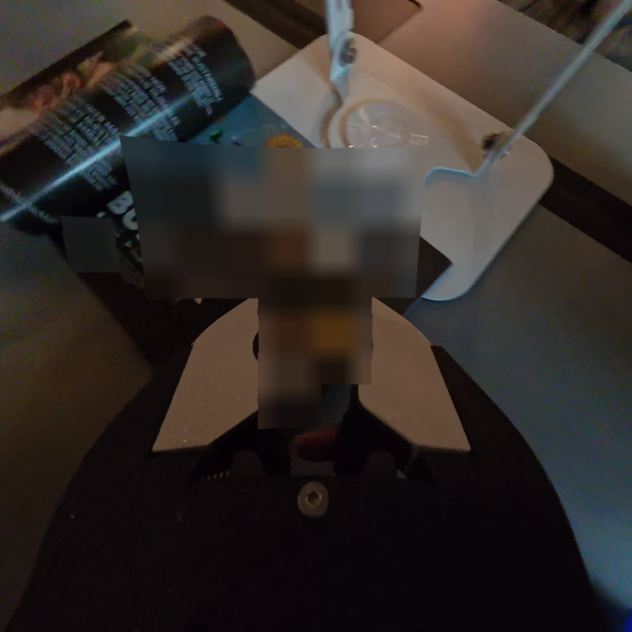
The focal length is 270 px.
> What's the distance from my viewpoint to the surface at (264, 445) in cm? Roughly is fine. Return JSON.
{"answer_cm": 14}
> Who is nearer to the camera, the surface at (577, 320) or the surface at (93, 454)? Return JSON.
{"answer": "surface at (93, 454)"}
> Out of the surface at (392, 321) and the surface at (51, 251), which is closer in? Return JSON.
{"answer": "surface at (392, 321)"}
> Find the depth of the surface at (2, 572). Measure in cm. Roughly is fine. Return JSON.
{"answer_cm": 12}
